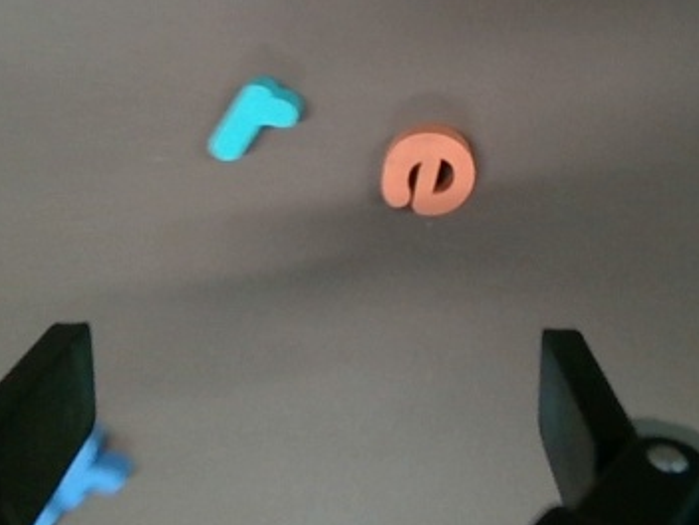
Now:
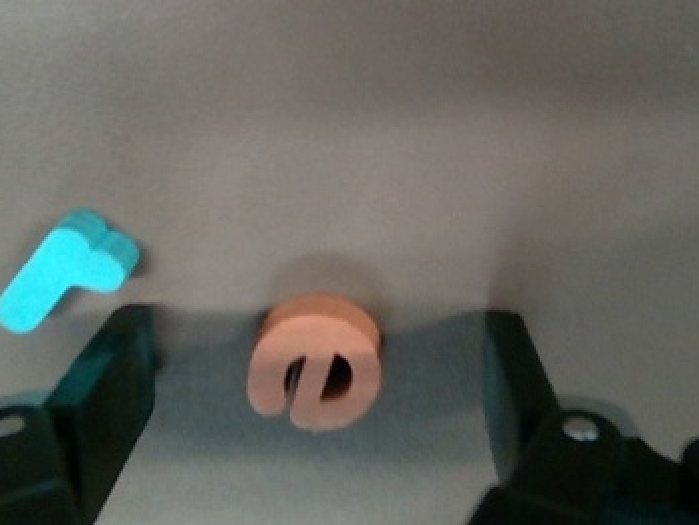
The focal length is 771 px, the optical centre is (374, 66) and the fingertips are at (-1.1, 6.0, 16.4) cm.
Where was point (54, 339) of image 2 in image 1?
[249, 165]
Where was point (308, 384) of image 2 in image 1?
[424, 182]
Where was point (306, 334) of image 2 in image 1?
[421, 147]
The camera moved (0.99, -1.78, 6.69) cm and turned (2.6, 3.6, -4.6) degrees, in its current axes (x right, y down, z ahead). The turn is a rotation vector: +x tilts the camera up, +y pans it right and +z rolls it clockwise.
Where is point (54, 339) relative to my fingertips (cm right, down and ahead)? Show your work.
Same point in image 1: (249, 165)
Lens distortion: small
Without the rotation = (249, 165) rotated by (-2.6, -3.6, 4.6) degrees = (189, 190)
Disparity in y = 190 − 339 = -149 px
Pixels from centre = 190 − 66 = 124 px
Depth = (focal length × move down − pixels from centre × move ahead) ÷ disparity = (771 × (-1.78) − 124 × 6.69) ÷ (-149) = (-1372.38 − 829.56) ÷ (-149) = -2201.94 ÷ (-149) = 14.8 cm
Right of the camera = (x − centre x) × depth ÷ focal length = (54 − 374) × 14.8 ÷ 771 = -6.1 cm
Down from the camera = (y − centre y) × depth ÷ focal length = (339 − 66) × 14.8 ÷ 771 = 5.2 cm
From the fingertips = (right, down, depth) − fingertips = (-6.1, 5.2, 14.8) − (-1.1, 6.0, 16.4) = (-5.0, -0.8, -1.6) cm
Would closing now pinch that exact spot? no
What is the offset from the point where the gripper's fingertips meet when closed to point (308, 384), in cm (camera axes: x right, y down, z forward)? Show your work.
Same point in image 1: (424, 182)
Lens distortion: small
Without the rotation = (424, 182) rotated by (-2.6, -3.6, 4.6) degrees = (365, 220)
Disparity in y = 220 − 384 = -164 px
Pixels from centre = 220 − 66 = 154 px
Depth = (focal length × move down − pixels from centre × move ahead) ÷ disparity = (771 × (-1.78) − 154 × 6.69) ÷ (-164) = (-1372.38 − 1030.26) ÷ (-164) = -2402.64 ÷ (-164) = 14.7 cm
Right of the camera = (x − centre x) × depth ÷ focal length = (308 − 374) × 14.7 ÷ 771 = -1.3 cm
Down from the camera = (y − centre y) × depth ÷ focal length = (384 − 66) × 14.7 ÷ 771 = 6.1 cm
From the fingertips = (right, down, depth) − fingertips = (-1.3, 6.1, 14.7) − (-1.1, 6.0, 16.4) = (-0.2, 0.1, -1.7) cm
Would closing now pinch that exact spot? yes
